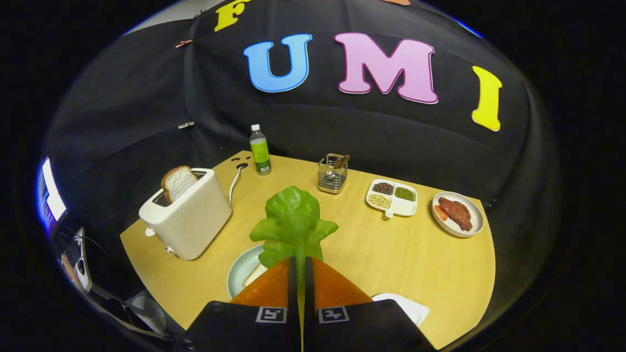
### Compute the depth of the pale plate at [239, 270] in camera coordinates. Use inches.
The depth is 11.2 inches.

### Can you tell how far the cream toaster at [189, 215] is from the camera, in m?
0.310 metres or so.

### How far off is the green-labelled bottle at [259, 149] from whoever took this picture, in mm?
I'd say 624 millimetres.

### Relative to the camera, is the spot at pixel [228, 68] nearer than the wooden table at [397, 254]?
no

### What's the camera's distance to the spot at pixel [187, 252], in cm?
Around 29.6 centimetres.

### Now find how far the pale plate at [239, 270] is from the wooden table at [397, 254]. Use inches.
It's about 13.3 inches.

